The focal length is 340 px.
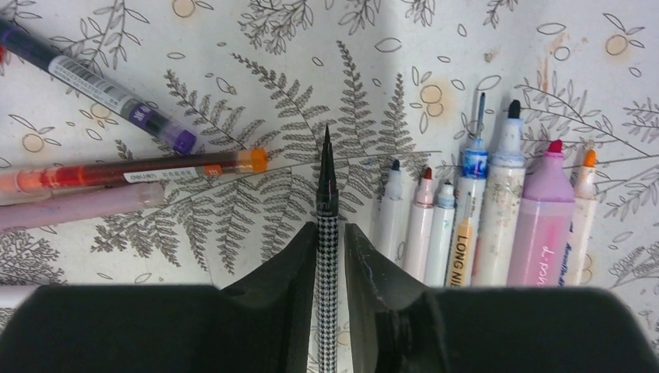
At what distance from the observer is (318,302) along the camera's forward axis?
156 mm

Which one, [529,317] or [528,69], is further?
[528,69]

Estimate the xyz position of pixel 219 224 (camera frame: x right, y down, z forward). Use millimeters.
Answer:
(-52, 15, 153)

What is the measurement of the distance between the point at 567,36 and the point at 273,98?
12.4 centimetres

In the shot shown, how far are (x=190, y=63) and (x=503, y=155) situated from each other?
0.133 metres

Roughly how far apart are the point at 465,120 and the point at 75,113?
16.6 cm

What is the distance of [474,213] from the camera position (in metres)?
0.142

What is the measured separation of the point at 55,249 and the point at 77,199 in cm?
3.4

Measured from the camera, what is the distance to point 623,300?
164 mm

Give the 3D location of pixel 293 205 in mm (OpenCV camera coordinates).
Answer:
(-18, 7, 151)

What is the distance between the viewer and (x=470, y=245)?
5.70 inches

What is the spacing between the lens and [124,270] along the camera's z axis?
15.7 cm

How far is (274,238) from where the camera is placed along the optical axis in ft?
0.508

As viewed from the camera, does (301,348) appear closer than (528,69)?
Yes

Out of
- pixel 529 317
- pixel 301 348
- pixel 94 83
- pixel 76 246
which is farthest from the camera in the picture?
pixel 76 246

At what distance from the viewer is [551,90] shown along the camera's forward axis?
0.463ft

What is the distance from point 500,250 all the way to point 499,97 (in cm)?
6.5

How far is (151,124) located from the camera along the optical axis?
0.134m

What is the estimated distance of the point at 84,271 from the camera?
15.7 cm

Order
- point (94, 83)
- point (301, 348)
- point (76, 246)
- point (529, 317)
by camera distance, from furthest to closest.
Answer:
point (76, 246) > point (94, 83) > point (301, 348) > point (529, 317)

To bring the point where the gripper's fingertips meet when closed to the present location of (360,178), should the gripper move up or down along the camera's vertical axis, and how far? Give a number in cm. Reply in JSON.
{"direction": "up", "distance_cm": 2.4}

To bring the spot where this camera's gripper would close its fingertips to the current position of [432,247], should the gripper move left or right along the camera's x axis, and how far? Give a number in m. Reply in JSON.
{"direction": "right", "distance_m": 0.045}

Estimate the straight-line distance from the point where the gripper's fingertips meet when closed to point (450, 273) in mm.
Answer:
57

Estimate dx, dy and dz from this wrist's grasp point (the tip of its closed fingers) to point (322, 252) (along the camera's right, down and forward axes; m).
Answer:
(-0.004, 0.009, -0.003)

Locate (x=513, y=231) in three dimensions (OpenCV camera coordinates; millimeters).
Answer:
(76, 17, 141)

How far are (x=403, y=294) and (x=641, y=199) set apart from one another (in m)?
0.149

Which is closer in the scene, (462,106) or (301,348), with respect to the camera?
(301,348)
